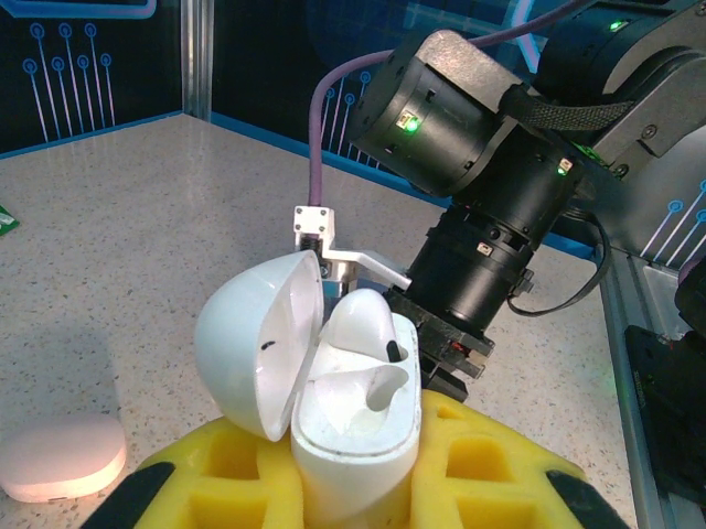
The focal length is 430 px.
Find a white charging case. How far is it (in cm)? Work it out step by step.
Location: (60, 457)
Endpoints: (56, 418), (67, 498)
Apparent span = √((67 - 56)² + (498 - 418)²) = 81 px
True span ≈ 4.2 cm
Depth = focal length · true span / apparent span = 430 · 4.2 / 81 = 22.3 cm
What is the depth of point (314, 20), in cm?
66.1
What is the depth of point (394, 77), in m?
0.199
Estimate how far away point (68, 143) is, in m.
0.565
